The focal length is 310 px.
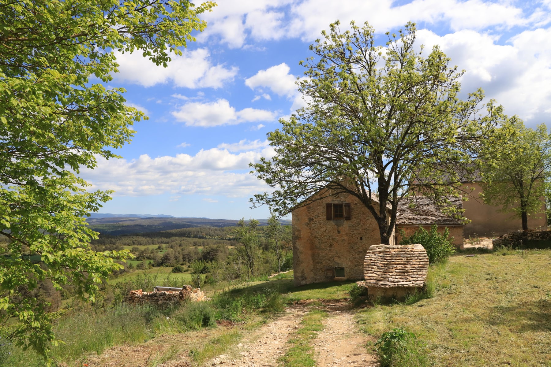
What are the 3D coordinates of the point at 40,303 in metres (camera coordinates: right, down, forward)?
(-5.00, 2.55, 6.69)

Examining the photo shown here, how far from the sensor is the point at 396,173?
16.1 meters

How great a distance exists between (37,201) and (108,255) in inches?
71.4

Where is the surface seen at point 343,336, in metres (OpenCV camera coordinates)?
(2.04, 4.63, 9.46)

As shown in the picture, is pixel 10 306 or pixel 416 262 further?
pixel 416 262

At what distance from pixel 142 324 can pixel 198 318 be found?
187cm

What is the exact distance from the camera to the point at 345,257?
2058 cm

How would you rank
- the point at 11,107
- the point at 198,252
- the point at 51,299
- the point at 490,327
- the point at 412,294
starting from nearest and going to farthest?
the point at 11,107, the point at 490,327, the point at 412,294, the point at 51,299, the point at 198,252

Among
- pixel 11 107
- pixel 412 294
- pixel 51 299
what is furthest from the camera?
pixel 51 299

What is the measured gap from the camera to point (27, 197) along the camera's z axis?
643 centimetres

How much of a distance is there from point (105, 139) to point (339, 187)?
39.7 feet

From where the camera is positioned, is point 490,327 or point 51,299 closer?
point 490,327

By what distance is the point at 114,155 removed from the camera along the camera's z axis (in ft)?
27.4

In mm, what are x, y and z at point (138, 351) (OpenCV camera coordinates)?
(-3635, 4462, 8312)

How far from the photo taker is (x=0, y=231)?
5887 mm

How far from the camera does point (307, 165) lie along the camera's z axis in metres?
16.0

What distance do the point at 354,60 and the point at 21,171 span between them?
49.7 feet

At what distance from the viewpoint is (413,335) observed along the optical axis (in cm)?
703

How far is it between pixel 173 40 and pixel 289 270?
33186mm

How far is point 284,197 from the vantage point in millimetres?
16109

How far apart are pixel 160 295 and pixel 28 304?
37.5 feet

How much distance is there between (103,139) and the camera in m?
7.07
